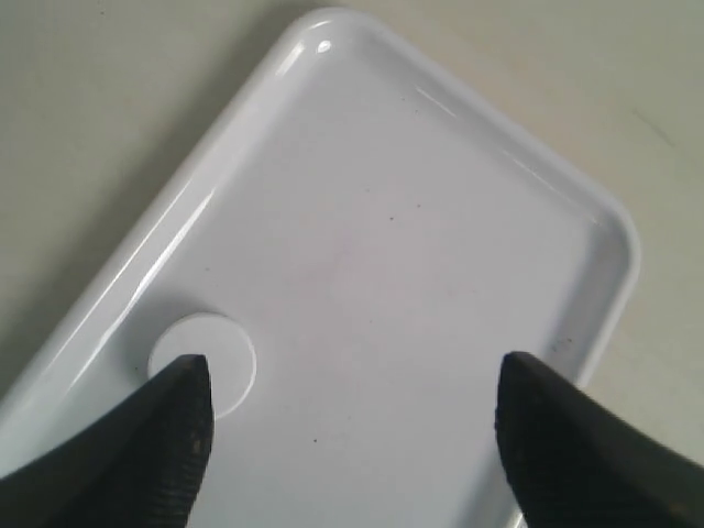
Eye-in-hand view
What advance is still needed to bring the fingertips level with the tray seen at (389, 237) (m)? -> 0.124 meters
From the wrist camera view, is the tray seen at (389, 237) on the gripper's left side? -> No
